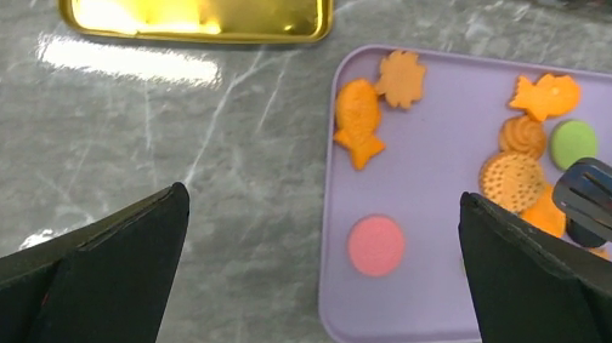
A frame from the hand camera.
Input: Would lifting the purple tray seen at (x=451, y=130) straight up in the picture leave it on the left side of the image?
(A) yes (B) no
Output: B
Input: Treating the picture as a map oriented with south at the top, which is further south: the pink disc or the cookies?
(A) the cookies (B) the pink disc
Output: A
Input: If this photo were printed mirror-reversed across a two-page spread, which page would the purple tray seen at (x=451, y=130) be on, right or left?
(A) left (B) right
Output: A
